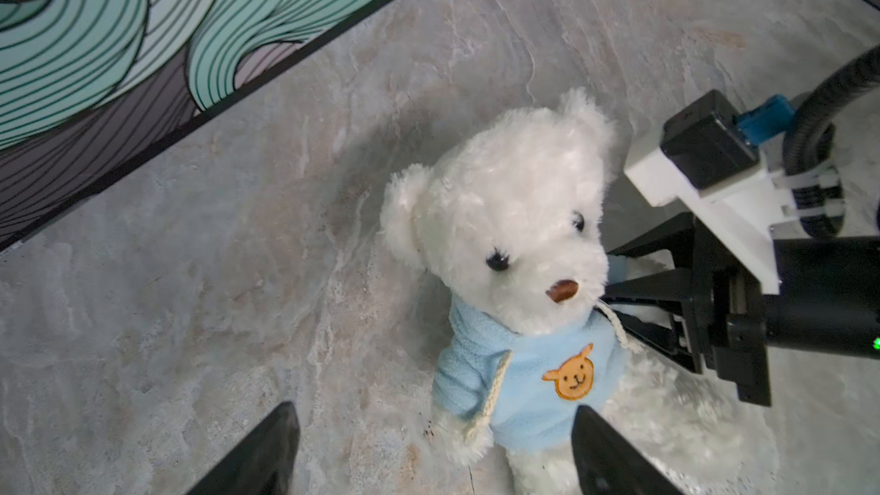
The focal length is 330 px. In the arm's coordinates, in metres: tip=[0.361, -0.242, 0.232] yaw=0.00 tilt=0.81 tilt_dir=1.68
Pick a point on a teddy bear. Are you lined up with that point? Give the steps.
Teddy bear: at (491, 218)
Going straight down, the gripper lands at: (453, 381)
Gap right in the picture ≈ 0.026 m
Gap up in the picture ≈ 0.084 m
Picture right, in the arm's axes = (cos(yaw), sin(yaw)) = (cos(0.00), sin(0.00)) = (1.000, 0.000)
Picture up, in the arm's axes = (-sin(yaw), cos(yaw)) = (0.000, 1.000)
Move = gap right × picture right + gap up × picture up = 0.026 × (1.000, 0.000) + 0.084 × (0.000, 1.000) = (0.026, 0.084) m
Target = tip + move = (0.361, -0.242) + (0.026, 0.084) = (0.387, -0.158) m
Length of the move = √(0.026² + 0.084²) = 0.088 m
Lined up (within 0.02 m)? 0.088 ≥ 0.02, so no
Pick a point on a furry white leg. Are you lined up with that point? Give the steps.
Furry white leg: at (543, 471)
Going straight down, the gripper lands at: (453, 381)
Gap right in the picture ≈ 0.063 m
Gap up in the picture ≈ -0.062 m
Picture right, in the arm's axes = (cos(yaw), sin(yaw)) = (cos(0.00), sin(0.00)) = (1.000, 0.000)
Picture up, in the arm's axes = (-sin(yaw), cos(yaw)) = (0.000, 1.000)
Move = gap right × picture right + gap up × picture up = 0.063 × (1.000, 0.000) + (-0.062) × (0.000, 1.000) = (0.063, -0.062) m
Target = tip + move = (0.361, -0.242) + (0.063, -0.062) = (0.424, -0.304) m
Length of the move = √(0.063² + (-0.062)²) = 0.088 m
Lined up (within 0.02 m)? 0.088 ≥ 0.02, so no
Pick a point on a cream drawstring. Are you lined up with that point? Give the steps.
Cream drawstring: at (481, 419)
Going straight down, the gripper lands at: (453, 381)
Gap right in the picture ≈ 0.017 m
Gap up in the picture ≈ -0.021 m
Picture right, in the arm's axes = (cos(yaw), sin(yaw)) = (cos(0.00), sin(0.00)) = (1.000, 0.000)
Picture up, in the arm's axes = (-sin(yaw), cos(yaw)) = (0.000, 1.000)
Move = gap right × picture right + gap up × picture up = 0.017 × (1.000, 0.000) + (-0.021) × (0.000, 1.000) = (0.017, -0.021) m
Target = tip + move = (0.361, -0.242) + (0.017, -0.021) = (0.378, -0.263) m
Length of the move = √(0.017² + (-0.021)²) = 0.027 m
Lined up (within 0.02 m)? 0.027 ≥ 0.02, so no
